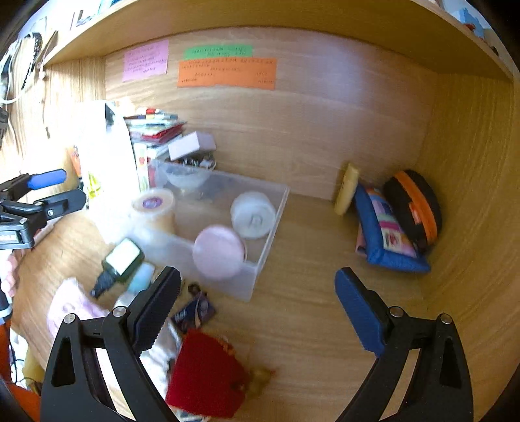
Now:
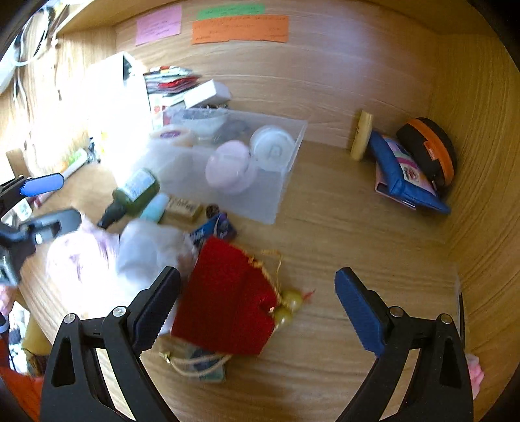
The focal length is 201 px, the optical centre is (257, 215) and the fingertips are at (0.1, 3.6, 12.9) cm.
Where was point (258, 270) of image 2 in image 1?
[232, 356]
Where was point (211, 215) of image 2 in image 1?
[192, 293]
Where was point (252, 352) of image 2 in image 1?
[228, 414]
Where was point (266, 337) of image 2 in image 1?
[239, 405]
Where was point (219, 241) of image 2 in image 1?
[199, 332]
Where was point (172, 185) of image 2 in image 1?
[156, 252]
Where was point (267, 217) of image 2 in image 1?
[244, 295]
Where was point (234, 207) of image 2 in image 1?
[214, 285]
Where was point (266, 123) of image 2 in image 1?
[248, 187]
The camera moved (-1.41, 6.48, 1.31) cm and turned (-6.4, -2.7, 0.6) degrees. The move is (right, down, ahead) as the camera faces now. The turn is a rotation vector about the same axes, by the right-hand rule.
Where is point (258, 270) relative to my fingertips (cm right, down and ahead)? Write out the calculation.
In image 1: (232, 356)
Lens distortion: too large to triangulate
Depth by eye ~ 13.9 cm
Right of the camera = (x - centre x) * depth / focal length = (258 - 257) * 13.9 / 201 = 0.1 cm
Down from the camera = (y - centre y) * depth / focal length = (270 - 215) * 13.9 / 201 = 3.8 cm
Offset = (right, down, depth) - fingertips = (0.1, 3.8, 13.9) - (0.1, 3.6, 12.9) = (0.0, 0.2, 1.0) cm
Between the fingers? maybe
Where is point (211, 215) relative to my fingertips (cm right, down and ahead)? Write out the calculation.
In image 1: (192, 293)
Lens distortion: too large to triangulate
Depth by eye ~ 20.7 cm
Right of the camera ~ -4.9 cm
Down from the camera ~ 0.0 cm
Offset = (right, down, depth) - fingertips = (-4.9, 0.0, 20.7) - (0.1, 3.6, 12.9) = (-5.0, -3.6, 7.8) cm
Between the fingers? no
